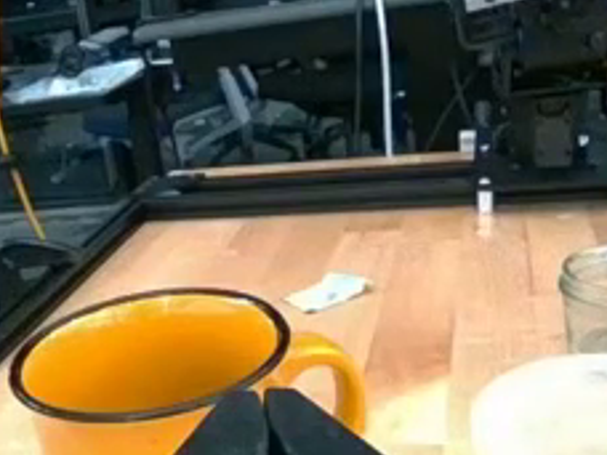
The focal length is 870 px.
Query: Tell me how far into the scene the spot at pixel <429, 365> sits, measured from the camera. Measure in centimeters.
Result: About 50.1 cm from the camera.
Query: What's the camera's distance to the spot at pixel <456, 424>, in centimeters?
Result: The camera is 44.0 cm from the spot at pixel <456, 424>.
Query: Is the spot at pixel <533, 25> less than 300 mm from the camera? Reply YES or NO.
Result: NO.
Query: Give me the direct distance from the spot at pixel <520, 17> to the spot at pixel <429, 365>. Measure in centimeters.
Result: I get 23.9 cm.
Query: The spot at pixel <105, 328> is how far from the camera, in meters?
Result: 0.371 m.
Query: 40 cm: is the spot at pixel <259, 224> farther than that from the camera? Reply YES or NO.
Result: YES.
